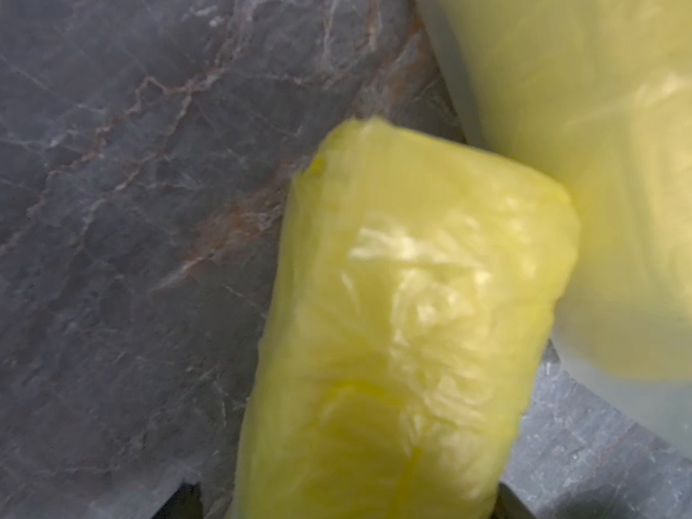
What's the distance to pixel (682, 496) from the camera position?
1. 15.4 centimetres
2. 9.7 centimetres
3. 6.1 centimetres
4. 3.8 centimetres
1
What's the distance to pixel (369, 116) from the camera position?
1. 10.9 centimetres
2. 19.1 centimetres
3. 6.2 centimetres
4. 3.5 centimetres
1
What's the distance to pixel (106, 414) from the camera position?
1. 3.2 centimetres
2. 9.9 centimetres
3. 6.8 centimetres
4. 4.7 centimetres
2
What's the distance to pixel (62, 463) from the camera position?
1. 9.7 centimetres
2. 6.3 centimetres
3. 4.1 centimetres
1
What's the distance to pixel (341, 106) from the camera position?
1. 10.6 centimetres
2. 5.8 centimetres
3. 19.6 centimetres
1
